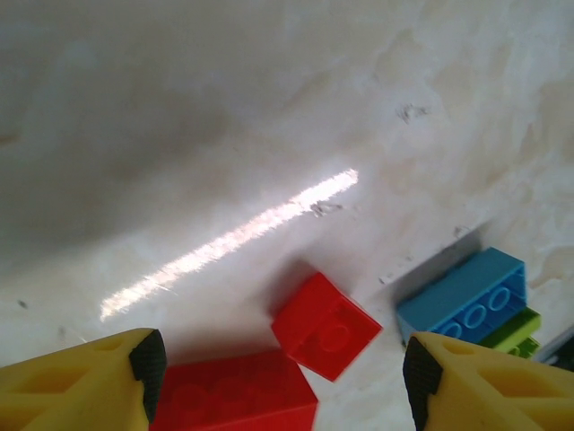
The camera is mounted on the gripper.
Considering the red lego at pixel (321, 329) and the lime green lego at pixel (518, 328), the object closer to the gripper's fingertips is the red lego.
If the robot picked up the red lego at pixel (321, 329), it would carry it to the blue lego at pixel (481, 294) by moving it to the right in the frame.
